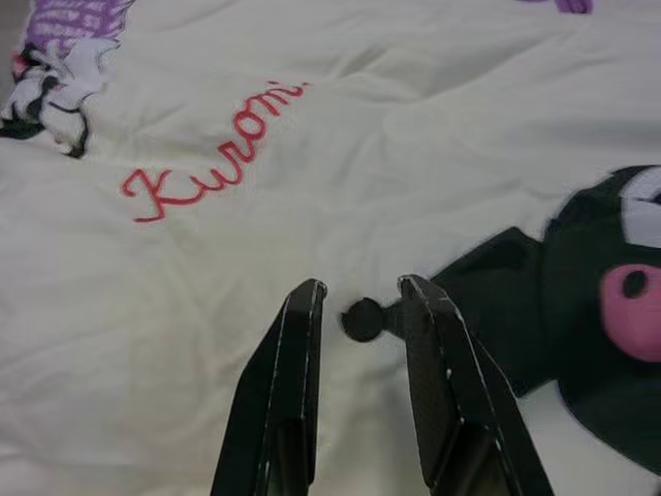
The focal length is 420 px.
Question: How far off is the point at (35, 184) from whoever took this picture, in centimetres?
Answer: Approximately 25.4 cm.

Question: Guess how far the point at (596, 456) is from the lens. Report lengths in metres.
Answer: Depth: 0.141 m.

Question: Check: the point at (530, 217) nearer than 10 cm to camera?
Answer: No

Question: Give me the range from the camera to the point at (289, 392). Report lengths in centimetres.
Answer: Approximately 7.0 cm.

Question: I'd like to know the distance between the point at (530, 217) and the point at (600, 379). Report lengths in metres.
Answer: ~0.066 m

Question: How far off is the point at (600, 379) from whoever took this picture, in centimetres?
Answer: Its depth is about 14.5 cm.

